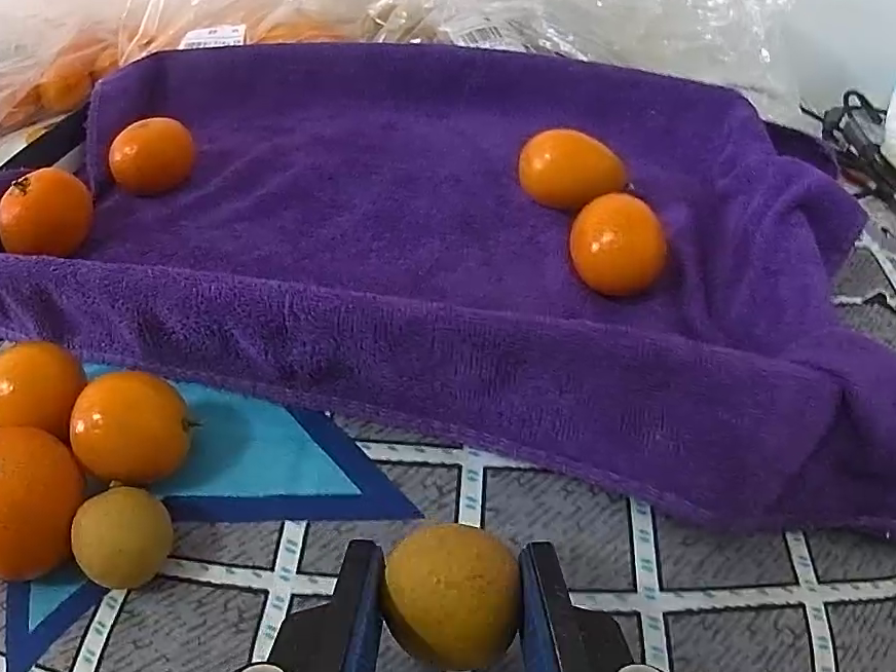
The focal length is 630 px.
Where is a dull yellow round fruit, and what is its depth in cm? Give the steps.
Pixel: (451, 579)
Edge pixels: (450, 524), (450, 669)
Span in pixels = 669 - 524 = 145 px
Actual span ≈ 2.6 cm
Depth = focal length · actual span / span in pixels = 630 · 2.6 / 145 = 11.3 cm
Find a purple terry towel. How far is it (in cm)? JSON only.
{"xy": [355, 254], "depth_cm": 21.5}
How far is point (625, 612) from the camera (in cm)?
13.4
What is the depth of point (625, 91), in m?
0.273
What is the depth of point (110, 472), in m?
0.142
